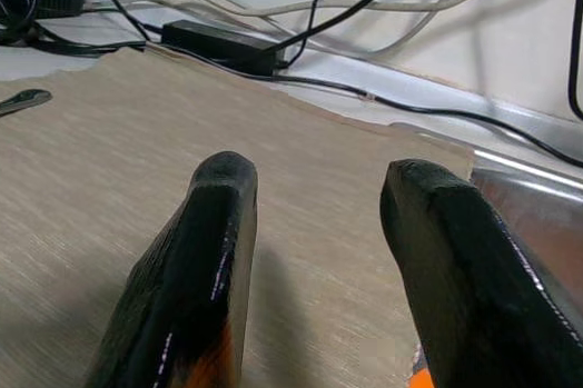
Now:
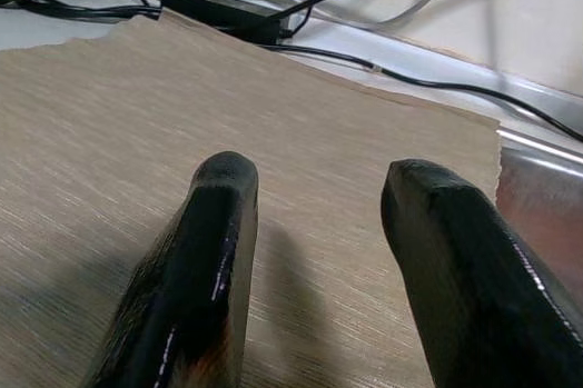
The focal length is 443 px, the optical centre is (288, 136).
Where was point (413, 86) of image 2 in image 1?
[405, 112]
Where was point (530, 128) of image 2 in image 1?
[519, 151]
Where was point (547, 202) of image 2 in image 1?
[538, 223]
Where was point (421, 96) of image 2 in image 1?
[411, 122]
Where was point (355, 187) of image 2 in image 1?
[350, 214]
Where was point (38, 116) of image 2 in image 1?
[50, 152]
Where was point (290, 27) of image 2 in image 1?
[286, 58]
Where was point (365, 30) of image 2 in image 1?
[358, 60]
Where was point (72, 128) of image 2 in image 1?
[82, 163]
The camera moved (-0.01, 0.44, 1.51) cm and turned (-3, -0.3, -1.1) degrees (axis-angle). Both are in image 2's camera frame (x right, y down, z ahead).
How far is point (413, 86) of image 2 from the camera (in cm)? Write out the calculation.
In image 1: (405, 112)
Lens distortion: small
With the camera's turn undone = (405, 112) rotated by (3, 0.3, 1.1) degrees = (409, 91)
Shift in y = 91 - 86 = 5 px, too small to triangulate
Estimated depth ≈ 46.9 cm
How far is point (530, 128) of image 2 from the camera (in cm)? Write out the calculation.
In image 1: (519, 151)
Lens distortion: small
With the camera's turn undone = (519, 151) rotated by (3, 0.3, 1.1) degrees = (522, 132)
Shift in x = 522 - 530 = -8 px, too small to triangulate
Estimated depth ≈ 43.2 cm
